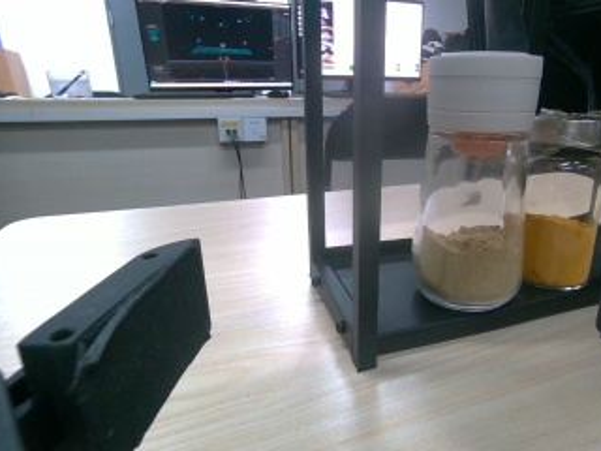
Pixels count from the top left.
- To drag the spice jar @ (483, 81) toward the centre of the photo, which way should it be pulled, right or left?
- left
- A person stands in front of the camera, facing it. Which of their hands, right or left, is nearer to the spice jar?
- left
